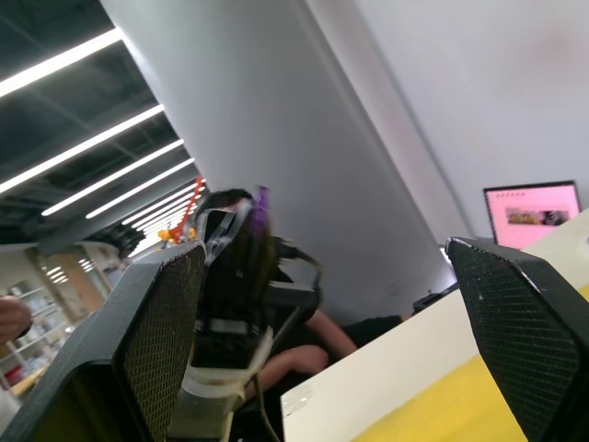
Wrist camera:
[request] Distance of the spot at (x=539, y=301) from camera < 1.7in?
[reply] No.
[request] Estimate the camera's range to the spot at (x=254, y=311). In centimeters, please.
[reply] 19.7
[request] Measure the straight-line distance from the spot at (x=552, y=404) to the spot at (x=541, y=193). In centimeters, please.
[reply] 108.3
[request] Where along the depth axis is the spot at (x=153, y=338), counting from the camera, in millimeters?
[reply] 67
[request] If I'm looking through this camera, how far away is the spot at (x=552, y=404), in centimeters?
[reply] 6.4
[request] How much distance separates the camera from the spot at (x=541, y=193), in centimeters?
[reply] 95.1
